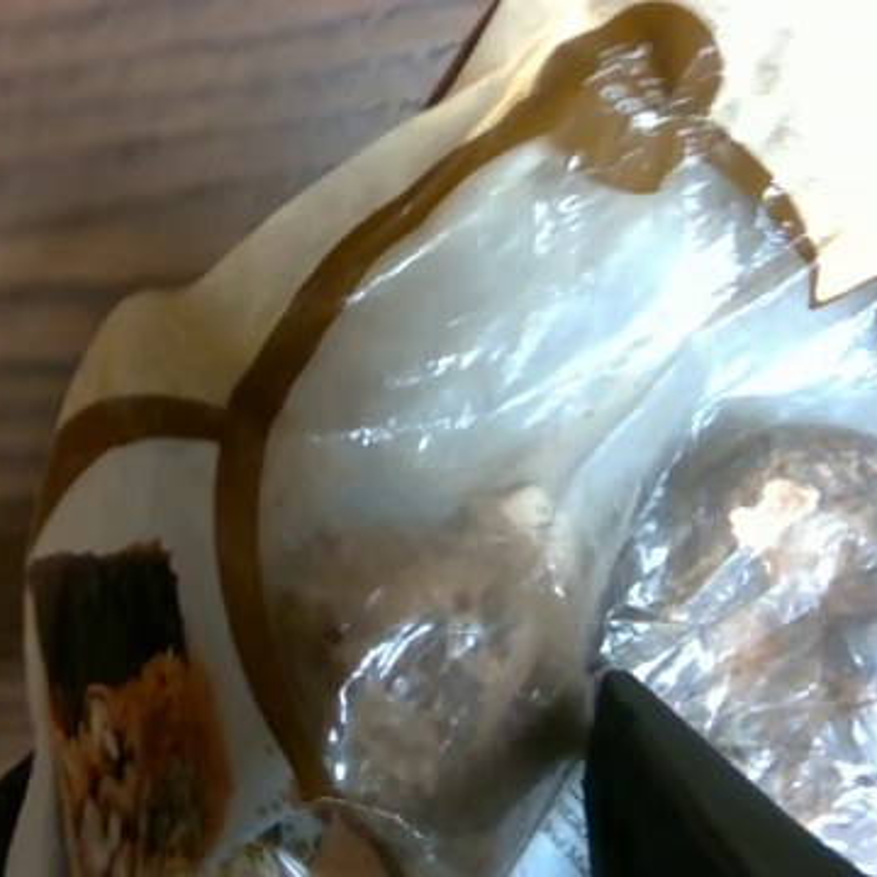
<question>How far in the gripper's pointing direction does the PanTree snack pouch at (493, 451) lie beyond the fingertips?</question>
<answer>approximately 0.5 inches</answer>
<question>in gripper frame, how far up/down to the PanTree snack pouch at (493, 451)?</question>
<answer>up: 1.2 inches</answer>
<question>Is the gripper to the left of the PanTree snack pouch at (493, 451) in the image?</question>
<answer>yep</answer>
